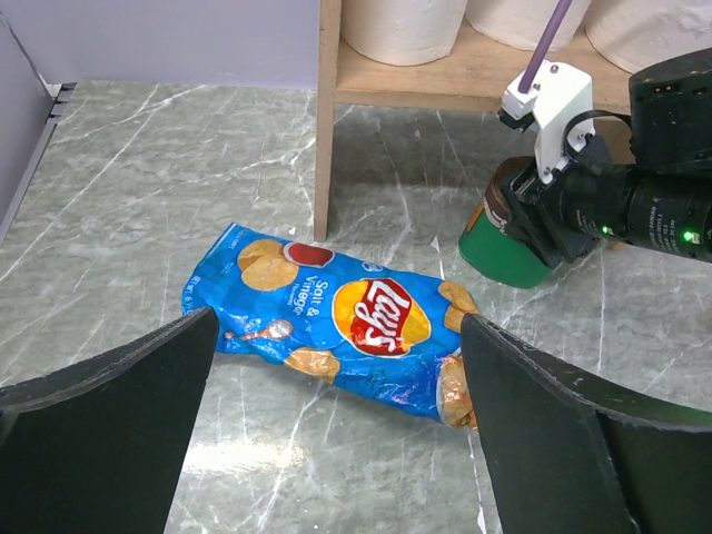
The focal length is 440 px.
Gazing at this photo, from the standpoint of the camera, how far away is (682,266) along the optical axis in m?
0.56

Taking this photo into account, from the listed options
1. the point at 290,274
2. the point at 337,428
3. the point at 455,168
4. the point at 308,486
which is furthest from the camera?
the point at 455,168

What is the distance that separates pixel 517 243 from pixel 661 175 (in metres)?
0.18

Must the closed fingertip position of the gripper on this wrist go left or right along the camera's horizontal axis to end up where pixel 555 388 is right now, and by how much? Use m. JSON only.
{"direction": "right", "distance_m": 0.045}

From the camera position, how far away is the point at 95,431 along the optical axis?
0.08m

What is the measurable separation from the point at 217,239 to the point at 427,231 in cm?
25.7

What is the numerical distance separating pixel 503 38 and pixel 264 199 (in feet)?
1.05

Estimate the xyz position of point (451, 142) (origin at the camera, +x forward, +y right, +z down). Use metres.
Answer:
(0.639, 0.142, -0.187)

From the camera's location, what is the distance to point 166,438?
110 mm

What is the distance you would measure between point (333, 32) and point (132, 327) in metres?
0.34

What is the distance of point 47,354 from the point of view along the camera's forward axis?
0.43 metres

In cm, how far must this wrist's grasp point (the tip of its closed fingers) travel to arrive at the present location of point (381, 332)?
25.1

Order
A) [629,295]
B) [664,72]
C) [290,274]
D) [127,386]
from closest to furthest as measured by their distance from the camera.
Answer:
[127,386], [664,72], [290,274], [629,295]

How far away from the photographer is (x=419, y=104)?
1.184 ft

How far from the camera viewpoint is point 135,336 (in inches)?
17.53

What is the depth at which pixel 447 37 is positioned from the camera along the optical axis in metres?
0.37

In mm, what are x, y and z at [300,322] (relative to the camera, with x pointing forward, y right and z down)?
(404, -50, 48)

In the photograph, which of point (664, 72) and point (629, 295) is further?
point (629, 295)

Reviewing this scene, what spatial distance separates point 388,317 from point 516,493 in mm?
323

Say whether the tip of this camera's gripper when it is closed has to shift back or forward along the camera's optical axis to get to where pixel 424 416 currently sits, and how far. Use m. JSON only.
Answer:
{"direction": "forward", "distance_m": 0.213}

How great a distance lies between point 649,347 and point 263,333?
43.3 cm

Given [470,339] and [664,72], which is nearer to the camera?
[470,339]

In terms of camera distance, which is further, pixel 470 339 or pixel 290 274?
pixel 290 274

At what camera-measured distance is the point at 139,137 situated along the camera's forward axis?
589 millimetres

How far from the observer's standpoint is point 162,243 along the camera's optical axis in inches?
19.91

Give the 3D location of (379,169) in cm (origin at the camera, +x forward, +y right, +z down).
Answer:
(59.8, 3.5, -13.7)

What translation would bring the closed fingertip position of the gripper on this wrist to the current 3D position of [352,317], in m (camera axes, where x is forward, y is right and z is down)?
(0.257, 0.004, 0.027)
